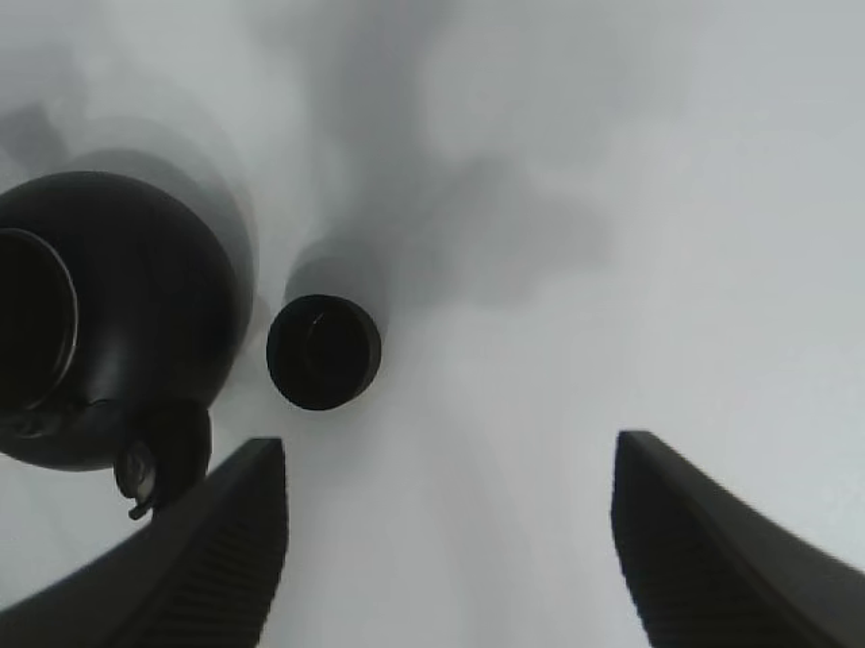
Q: Reading the image from left to right, which do you come to first, the kettle or the teacup?
A: the kettle
Q: Putting the kettle into the spot the teacup currently occupies means moving it which way in the image, left or right?
A: right
